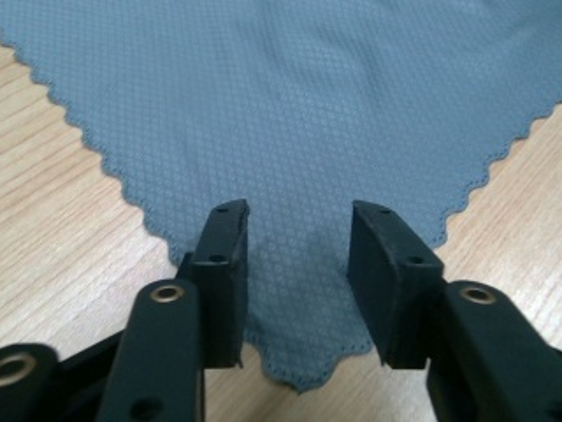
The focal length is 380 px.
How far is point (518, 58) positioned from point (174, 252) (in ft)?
0.488

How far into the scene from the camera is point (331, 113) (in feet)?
0.446

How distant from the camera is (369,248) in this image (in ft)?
0.272

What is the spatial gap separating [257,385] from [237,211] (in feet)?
0.148

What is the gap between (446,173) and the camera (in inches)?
4.99

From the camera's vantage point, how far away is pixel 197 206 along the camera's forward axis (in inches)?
4.69

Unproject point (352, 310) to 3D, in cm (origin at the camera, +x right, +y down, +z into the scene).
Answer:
(1.9, 2.7, 10.6)

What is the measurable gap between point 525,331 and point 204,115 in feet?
0.372

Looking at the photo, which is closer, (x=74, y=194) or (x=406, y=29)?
(x=74, y=194)

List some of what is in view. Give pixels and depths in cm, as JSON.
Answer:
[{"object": "cloth", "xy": [287, 106], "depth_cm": 13.7}]

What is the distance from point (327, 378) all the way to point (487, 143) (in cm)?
9.5

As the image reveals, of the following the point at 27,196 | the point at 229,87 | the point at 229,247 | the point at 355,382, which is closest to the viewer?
the point at 229,247

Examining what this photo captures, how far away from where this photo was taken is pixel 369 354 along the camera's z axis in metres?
0.101

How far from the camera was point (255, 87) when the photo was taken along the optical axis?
142 millimetres

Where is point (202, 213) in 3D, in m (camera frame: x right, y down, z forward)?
(-0.025, 0.001, 0.118)

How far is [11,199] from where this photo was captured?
11.8 cm

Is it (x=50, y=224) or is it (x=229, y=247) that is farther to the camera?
(x=50, y=224)

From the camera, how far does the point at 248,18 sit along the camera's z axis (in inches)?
6.26
